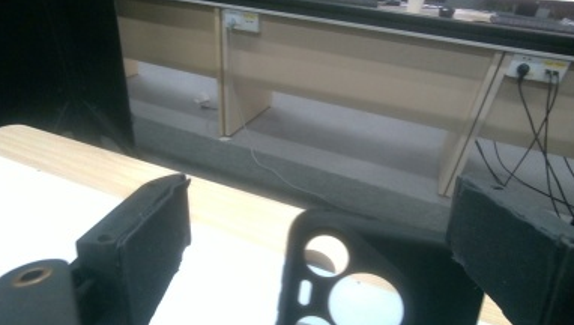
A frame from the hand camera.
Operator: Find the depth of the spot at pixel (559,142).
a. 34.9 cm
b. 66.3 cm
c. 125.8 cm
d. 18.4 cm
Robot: c
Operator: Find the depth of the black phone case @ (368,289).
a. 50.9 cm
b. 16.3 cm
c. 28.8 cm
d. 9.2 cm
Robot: c
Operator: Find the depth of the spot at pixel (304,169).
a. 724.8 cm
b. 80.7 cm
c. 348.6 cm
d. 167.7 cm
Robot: d
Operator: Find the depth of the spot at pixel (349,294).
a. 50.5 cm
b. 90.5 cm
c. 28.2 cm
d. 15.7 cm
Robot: c
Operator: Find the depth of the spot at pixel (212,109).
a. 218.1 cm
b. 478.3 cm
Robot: a
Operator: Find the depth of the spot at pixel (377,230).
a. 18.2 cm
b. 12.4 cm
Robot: b
